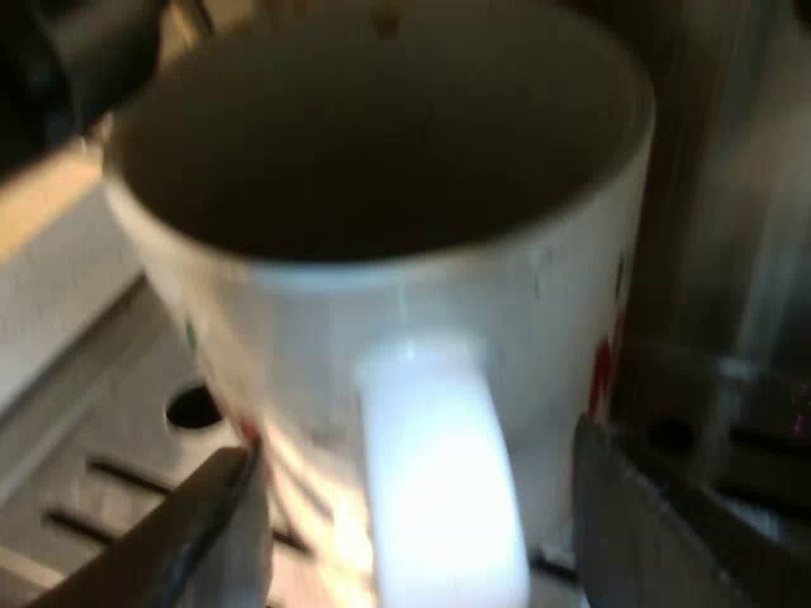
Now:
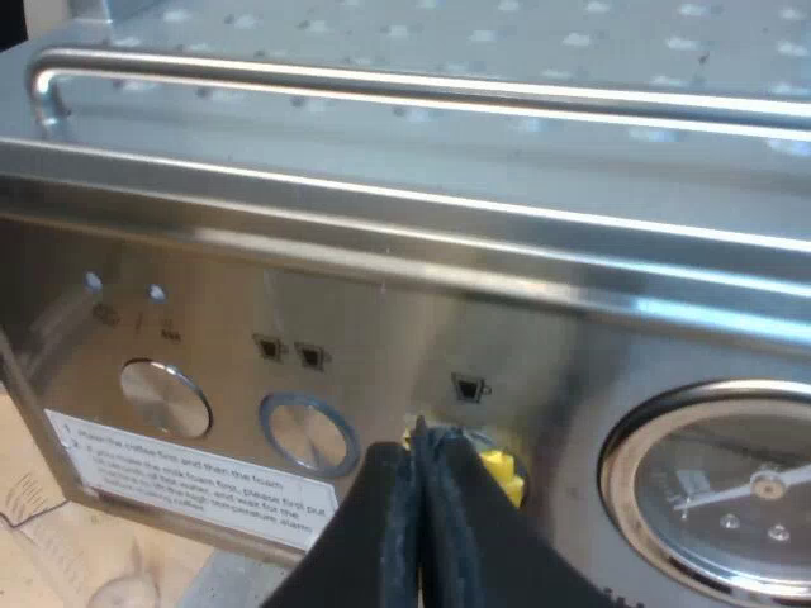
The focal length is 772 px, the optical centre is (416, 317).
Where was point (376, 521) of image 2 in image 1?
on the gripper
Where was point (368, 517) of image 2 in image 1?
on the gripper
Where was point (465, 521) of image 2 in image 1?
on the gripper
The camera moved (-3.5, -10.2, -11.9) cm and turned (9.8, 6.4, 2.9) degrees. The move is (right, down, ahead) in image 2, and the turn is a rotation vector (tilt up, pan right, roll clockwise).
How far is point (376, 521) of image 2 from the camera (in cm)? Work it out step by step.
In image 1: it moves with the camera, so can't triangulate
Depth: about 9.3 cm
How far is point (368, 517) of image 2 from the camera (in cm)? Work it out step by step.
In image 1: it moves with the camera, so can't triangulate
Depth: about 9.4 cm
